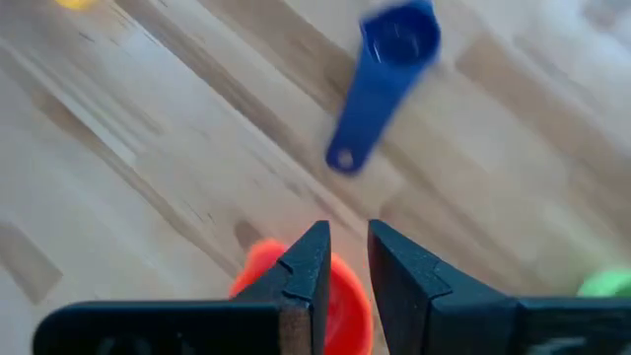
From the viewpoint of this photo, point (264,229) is 23.9cm away.
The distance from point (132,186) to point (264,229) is 10.9cm.
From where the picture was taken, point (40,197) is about 24.8cm away.
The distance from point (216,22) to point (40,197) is 19.5cm.
